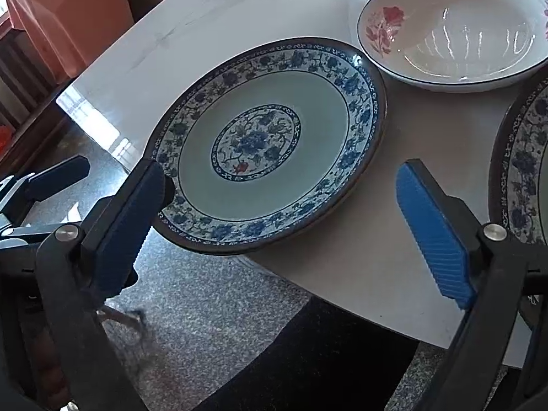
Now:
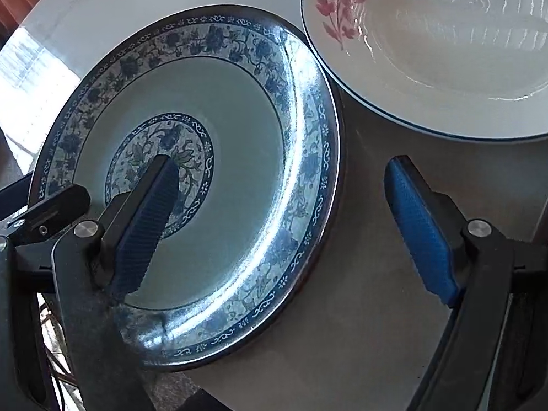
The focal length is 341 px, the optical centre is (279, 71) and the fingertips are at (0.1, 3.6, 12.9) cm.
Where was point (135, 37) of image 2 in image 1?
[236, 59]
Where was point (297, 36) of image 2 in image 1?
[355, 50]
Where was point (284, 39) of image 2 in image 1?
[348, 54]
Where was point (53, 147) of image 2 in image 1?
[165, 128]
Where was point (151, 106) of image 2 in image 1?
[249, 102]
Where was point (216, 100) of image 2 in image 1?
[300, 95]
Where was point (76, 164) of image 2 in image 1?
[183, 143]
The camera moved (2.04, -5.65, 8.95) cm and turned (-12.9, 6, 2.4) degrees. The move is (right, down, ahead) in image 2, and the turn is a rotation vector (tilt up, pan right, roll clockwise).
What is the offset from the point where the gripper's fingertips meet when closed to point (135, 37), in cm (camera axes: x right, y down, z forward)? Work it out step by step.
In image 1: (236, 59)
Lens distortion: too large to triangulate
Depth by eye ~ 20.7 cm
Right of the camera ~ -9.3 cm
Down from the camera ~ -2.2 cm
From the fingertips = (right, down, depth) - fingertips = (-9.3, -2.2, 20.7) - (0.1, 3.6, 12.9) = (-9.4, -5.8, 7.8) cm
Between the fingers? no
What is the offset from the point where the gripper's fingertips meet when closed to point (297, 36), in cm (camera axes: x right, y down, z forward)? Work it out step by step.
In image 1: (355, 50)
Lens distortion: small
With the camera's turn undone = (355, 50) rotated by (12.9, -6, -2.4) degrees = (318, -31)
Parallax in y = -31 - 36 = -67 px
Pixels from centre = -31 - 71 = -102 px
Depth = (focal length * move down - pixels from centre * move ahead) / parallax = (341 * (-5.65) - (-102) * 8.95) / (-67) = (-1926.65 - (-912.9)) / (-67) = -1013.75 / (-67) = 15.1 cm
Right of the camera = (x - centre x) * depth / focal length = (297 - 279) * 15.1 / 341 = 0.8 cm
Down from the camera = (y - centre y) * depth / focal length = (36 - 71) * 15.1 / 341 = -1.5 cm
From the fingertips = (right, down, depth) - fingertips = (0.8, -1.5, 15.1) - (0.1, 3.6, 12.9) = (0.7, -5.1, 2.2) cm
Between the fingers? no
